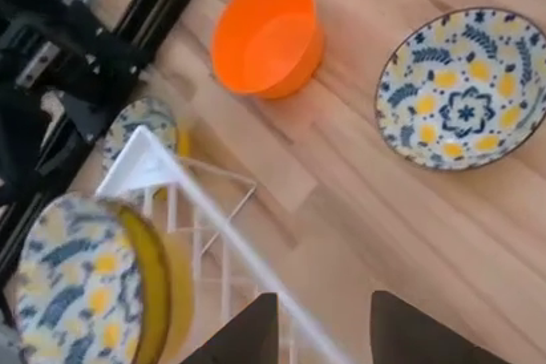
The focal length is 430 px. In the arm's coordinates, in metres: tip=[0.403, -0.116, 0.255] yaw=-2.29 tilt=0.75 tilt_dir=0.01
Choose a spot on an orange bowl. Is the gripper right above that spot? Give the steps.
Orange bowl: at (266, 47)
Where the gripper would land: (481, 312)
Offset right in the picture ≈ -0.191 m
Offset up in the picture ≈ 0.278 m
Picture right, in the arm's axes = (cos(yaw), sin(yaw)) = (cos(-2.29), sin(-2.29)) = (-0.659, -0.752)
Picture up, in the arm's axes = (-sin(yaw), cos(yaw)) = (0.752, -0.659)
Move = offset right × picture right + offset up × picture up = -0.191 × (-0.659, -0.752) + 0.278 × (0.752, -0.659) = (0.335, -0.040) m
Goal = tip + move = (0.403, -0.116) + (0.335, -0.040) = (0.738, -0.156) m
Distance to move = √(0.335² + (-0.040)²) = 0.337 m
Lined up (within 0.02 m)? 0.337 ≥ 0.02, so no
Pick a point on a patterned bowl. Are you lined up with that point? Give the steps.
Patterned bowl: at (465, 88)
Where the gripper would land: (481, 312)
Offset right in the picture ≈ 0.002 m
Offset up in the picture ≈ 0.178 m
Picture right, in the arm's axes = (cos(yaw), sin(yaw)) = (cos(-2.29), sin(-2.29)) = (-0.659, -0.752)
Picture up, in the arm's axes = (-sin(yaw), cos(yaw)) = (0.752, -0.659)
Move = offset right × picture right + offset up × picture up = 0.002 × (-0.659, -0.752) + 0.178 × (0.752, -0.659) = (0.133, -0.119) m
Goal = tip + move = (0.403, -0.116) + (0.133, -0.119) = (0.536, -0.235) m
Distance to move = √(0.133² + (-0.119)²) = 0.178 m
Lined up (within 0.02 m)? 0.178 ≥ 0.02, so no
